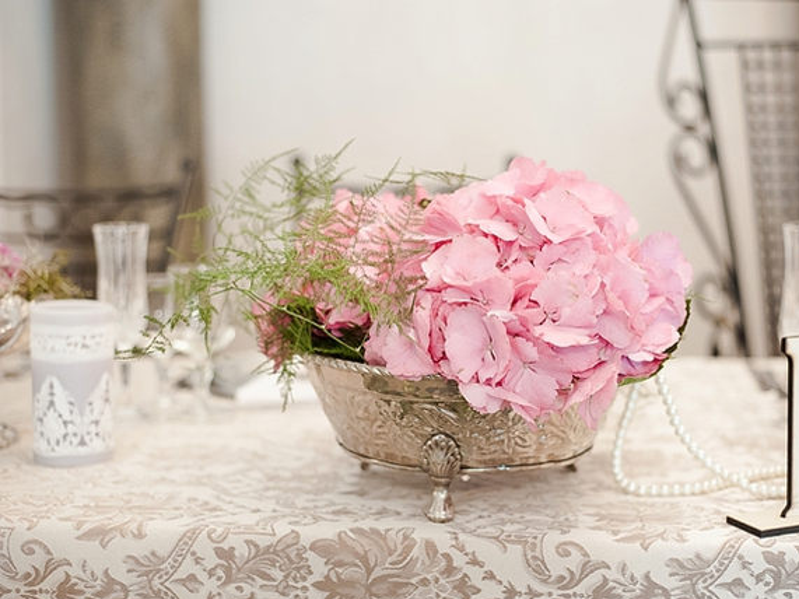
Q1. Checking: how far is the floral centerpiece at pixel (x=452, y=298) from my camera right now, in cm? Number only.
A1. 129

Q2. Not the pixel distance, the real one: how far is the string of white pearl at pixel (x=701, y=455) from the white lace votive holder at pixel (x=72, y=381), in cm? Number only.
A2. 54

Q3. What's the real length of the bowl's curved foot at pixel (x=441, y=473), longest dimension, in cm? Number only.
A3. 7

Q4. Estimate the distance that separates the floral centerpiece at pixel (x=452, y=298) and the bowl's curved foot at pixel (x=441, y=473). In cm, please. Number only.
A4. 16

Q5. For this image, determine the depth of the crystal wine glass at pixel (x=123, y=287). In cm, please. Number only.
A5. 165

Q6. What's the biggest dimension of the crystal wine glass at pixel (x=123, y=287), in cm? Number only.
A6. 18

